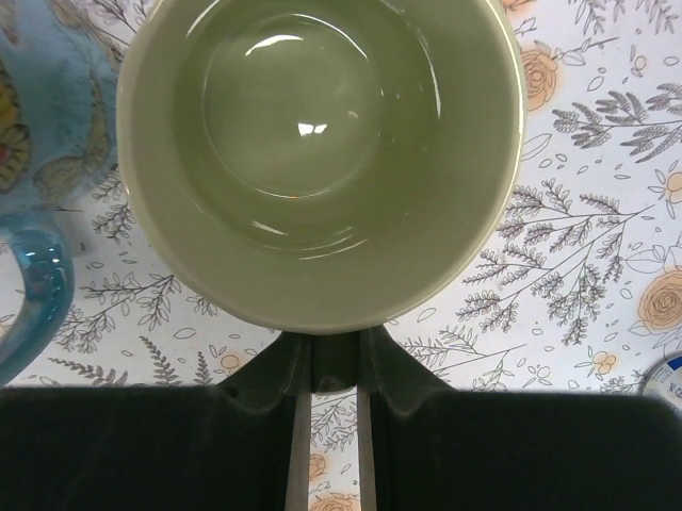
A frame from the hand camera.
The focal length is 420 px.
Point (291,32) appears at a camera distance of 146 millimetres.
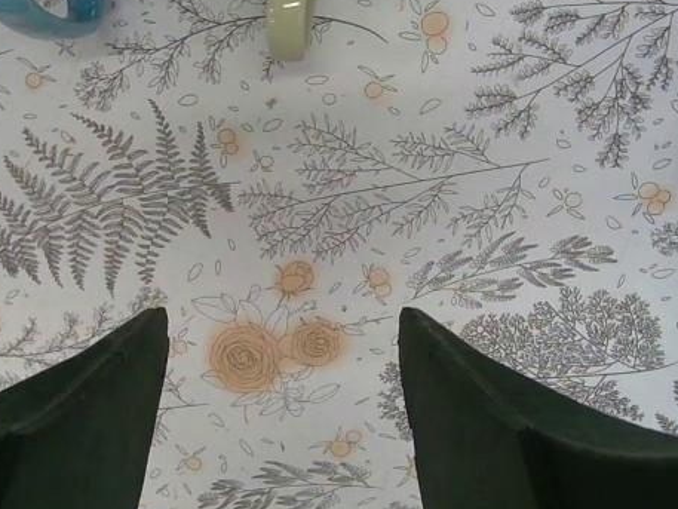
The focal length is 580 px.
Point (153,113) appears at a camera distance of 294 millimetres.
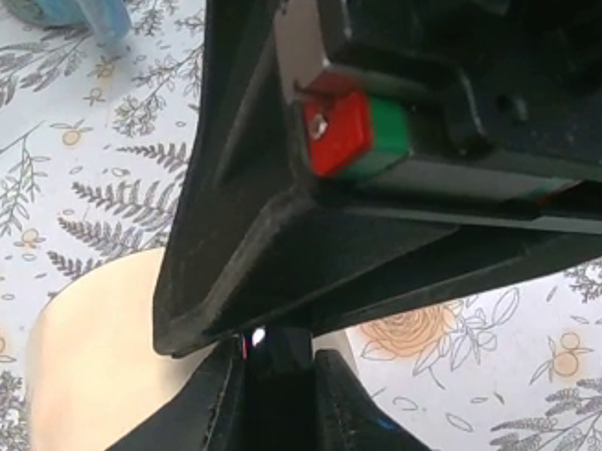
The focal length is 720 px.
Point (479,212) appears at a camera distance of 76 millimetres.
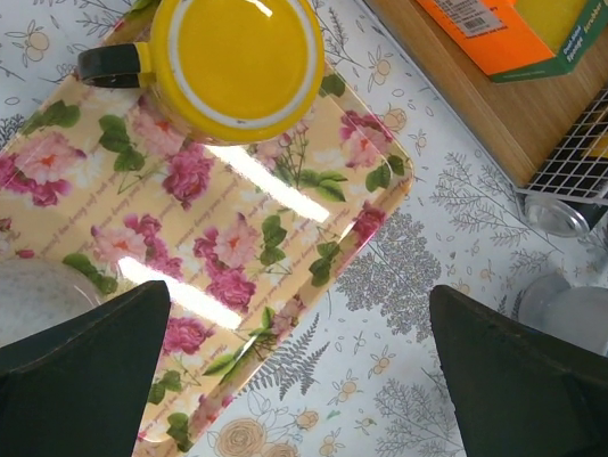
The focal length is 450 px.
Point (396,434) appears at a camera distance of 405 millimetres.
